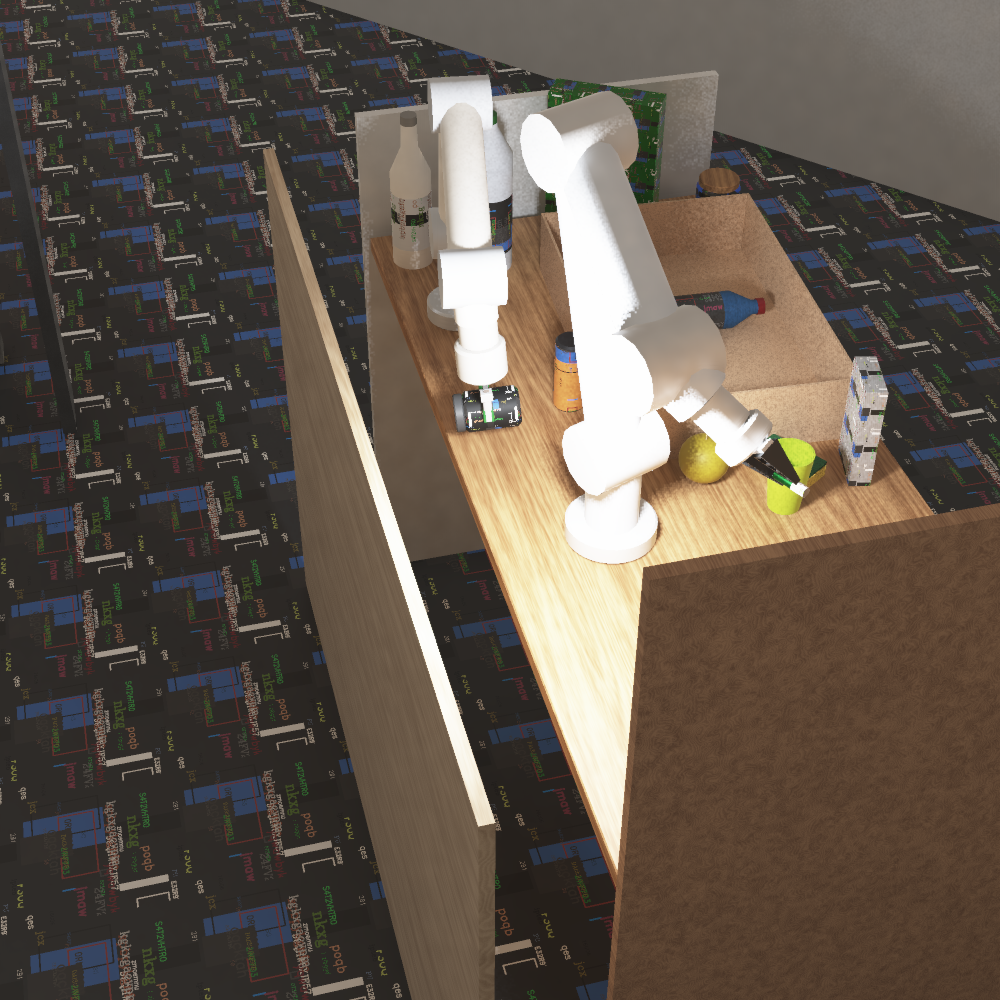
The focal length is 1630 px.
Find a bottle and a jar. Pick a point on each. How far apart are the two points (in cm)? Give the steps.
Bottle: at (410, 199), depth ≈ 298.9 cm
Jar: at (474, 410), depth ≈ 258.6 cm
Gap in the image plane ≈ 42.7 cm
Depth gap = 298.9 - 258.6 = 40.3 cm
Total distance = √(gap in the image plane² + depth gap²) = √(42.7² + 40.3²) = 58.7 cm
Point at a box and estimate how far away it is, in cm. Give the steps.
Position in the image: (862, 421)
Edge pixels: (851, 485), (874, 357)
Span in pixels = √((874 - 851)² + (485 - 357)²) = 130 px
Actual span ≈ 20.7 cm
Depth = focal length × actual span / span in pixels = 1630 × 20.7 / 130 = 259.5 cm
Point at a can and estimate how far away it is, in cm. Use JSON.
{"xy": [566, 375], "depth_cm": 269.8}
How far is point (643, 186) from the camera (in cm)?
304.5
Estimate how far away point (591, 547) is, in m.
2.450
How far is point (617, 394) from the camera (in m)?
2.054
